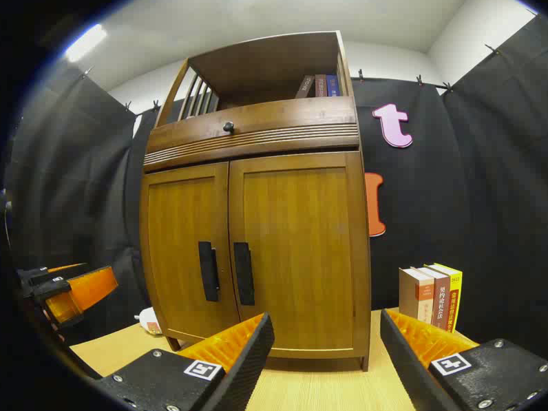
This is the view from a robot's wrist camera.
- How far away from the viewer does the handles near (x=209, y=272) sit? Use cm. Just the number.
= 44
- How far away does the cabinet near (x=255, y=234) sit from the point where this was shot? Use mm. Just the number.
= 464
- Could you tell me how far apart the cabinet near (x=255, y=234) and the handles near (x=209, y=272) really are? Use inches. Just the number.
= 5
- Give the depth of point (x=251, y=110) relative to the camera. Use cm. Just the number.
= 52
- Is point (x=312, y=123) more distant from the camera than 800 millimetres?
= no
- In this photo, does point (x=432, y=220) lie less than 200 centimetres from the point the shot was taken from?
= yes
